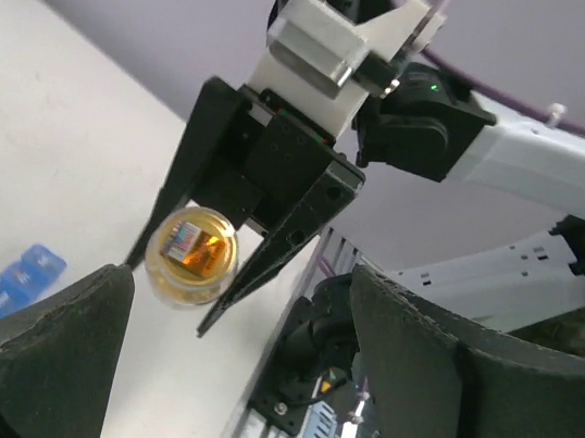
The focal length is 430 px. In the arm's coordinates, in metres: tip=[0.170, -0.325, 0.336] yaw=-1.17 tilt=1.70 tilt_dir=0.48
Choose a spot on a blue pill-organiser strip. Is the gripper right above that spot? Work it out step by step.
Blue pill-organiser strip: pixel (22, 283)
Where the gripper would land: below the picture
Offset right in the picture ≈ -0.085 m
Offset up in the picture ≈ 0.162 m
Picture right, in the arm's axes = (cos(yaw), sin(yaw)) = (cos(-1.17), sin(-1.17)) = (0.390, -0.921)
Picture up, in the arm's axes = (-sin(yaw), cos(yaw)) = (0.921, 0.390)
Move = offset right × picture right + offset up × picture up = -0.085 × (0.390, -0.921) + 0.162 × (0.921, 0.390) = (0.116, 0.141) m
Goal = tip + move = (0.170, -0.325) + (0.116, 0.141) = (0.286, -0.184) m
Length of the move = √(0.116² + 0.141²) = 0.183 m
Lined up (within 0.02 m)? 0.183 ≥ 0.02, so no
